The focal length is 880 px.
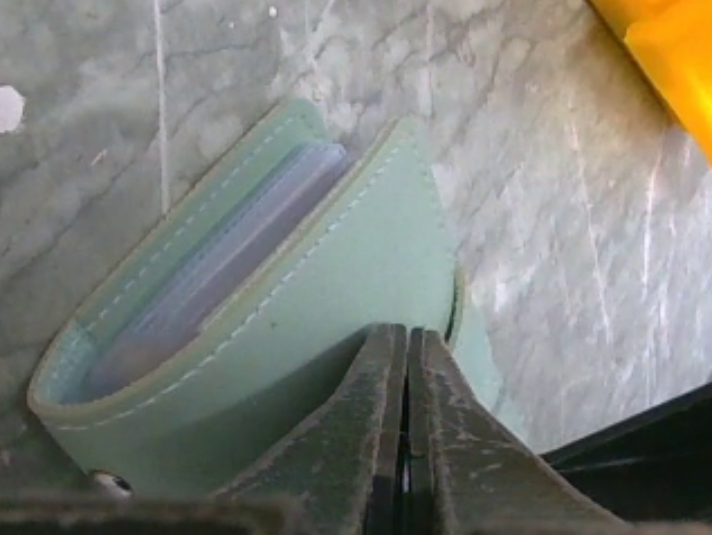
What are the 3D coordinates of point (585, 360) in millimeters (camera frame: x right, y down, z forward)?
(74, 30, 281)

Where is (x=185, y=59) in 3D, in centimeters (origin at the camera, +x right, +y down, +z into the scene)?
(-2.7, -3.4, 14.4)

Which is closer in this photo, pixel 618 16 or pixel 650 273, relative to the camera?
pixel 618 16

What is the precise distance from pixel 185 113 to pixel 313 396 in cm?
5.1

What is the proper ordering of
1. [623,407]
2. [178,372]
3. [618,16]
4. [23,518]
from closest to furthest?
[23,518] → [178,372] → [618,16] → [623,407]

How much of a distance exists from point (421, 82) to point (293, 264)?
0.08 m

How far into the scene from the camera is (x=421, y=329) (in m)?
0.14

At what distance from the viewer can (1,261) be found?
123 millimetres

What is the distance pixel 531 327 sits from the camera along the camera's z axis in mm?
248

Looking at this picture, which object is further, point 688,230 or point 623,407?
point 688,230

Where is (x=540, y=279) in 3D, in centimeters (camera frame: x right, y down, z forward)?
(5.3, 0.3, 24.9)

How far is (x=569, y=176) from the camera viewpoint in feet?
0.85

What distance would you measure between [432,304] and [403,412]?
0.04 meters

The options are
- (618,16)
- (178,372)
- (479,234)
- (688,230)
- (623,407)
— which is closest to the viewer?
(178,372)

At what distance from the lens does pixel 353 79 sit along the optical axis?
0.580ft

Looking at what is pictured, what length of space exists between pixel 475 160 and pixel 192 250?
3.65 inches

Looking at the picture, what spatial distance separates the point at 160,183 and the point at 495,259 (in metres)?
0.11

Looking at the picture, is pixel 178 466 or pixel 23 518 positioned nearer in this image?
pixel 23 518

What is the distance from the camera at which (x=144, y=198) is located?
0.14m

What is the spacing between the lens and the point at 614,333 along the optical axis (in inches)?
11.71

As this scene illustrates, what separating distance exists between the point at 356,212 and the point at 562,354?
5.74 inches

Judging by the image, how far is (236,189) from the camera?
0.15m

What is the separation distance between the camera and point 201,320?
139 mm
